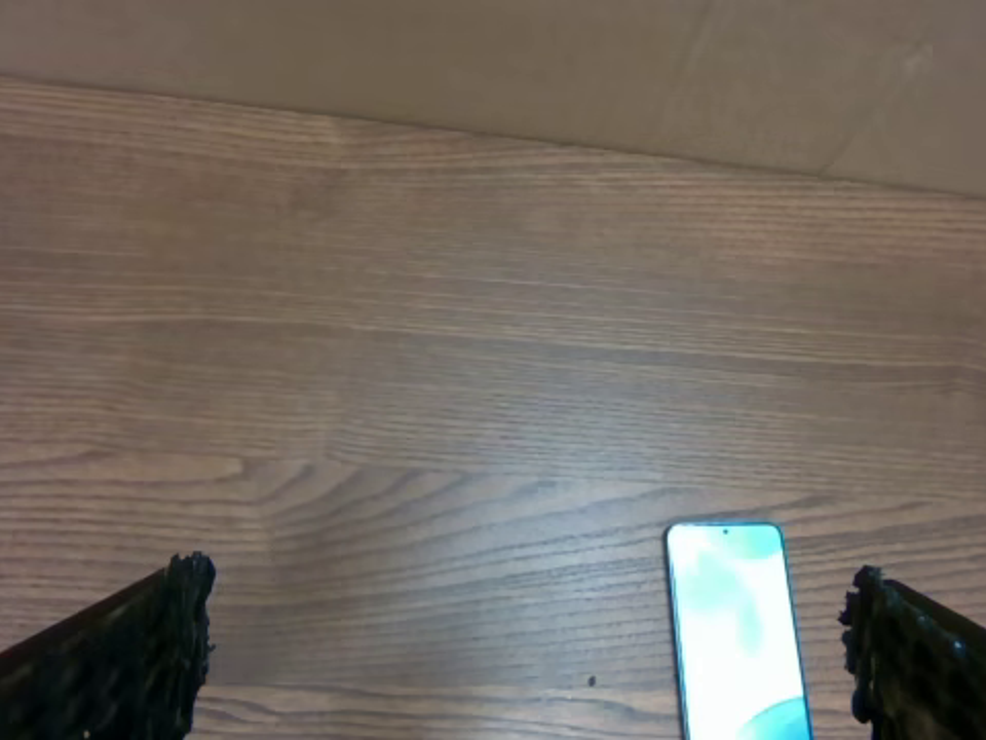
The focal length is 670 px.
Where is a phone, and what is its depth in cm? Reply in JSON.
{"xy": [732, 597], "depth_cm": 40.2}
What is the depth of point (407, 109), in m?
0.479
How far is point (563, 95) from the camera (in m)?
0.463
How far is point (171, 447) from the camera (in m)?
0.391
